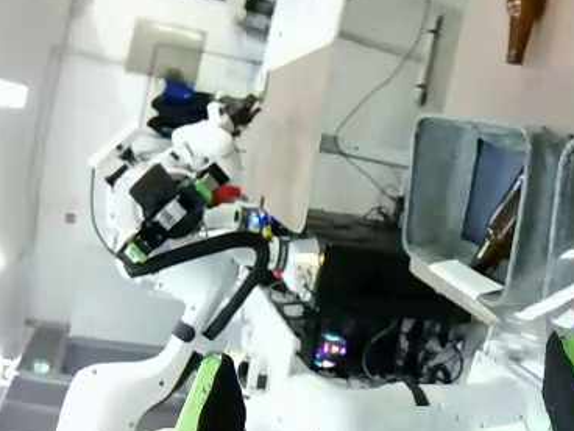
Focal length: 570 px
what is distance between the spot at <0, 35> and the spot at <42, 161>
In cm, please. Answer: Somewhere around 202.8 centimeters.
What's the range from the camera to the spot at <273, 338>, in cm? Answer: 219.0 centimeters or so.
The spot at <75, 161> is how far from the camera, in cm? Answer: 560.9 centimeters, roughly.
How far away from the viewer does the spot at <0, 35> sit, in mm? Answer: Its depth is about 3696 millimeters.
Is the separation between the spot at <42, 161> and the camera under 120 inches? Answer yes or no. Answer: No
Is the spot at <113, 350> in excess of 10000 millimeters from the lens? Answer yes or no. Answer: No
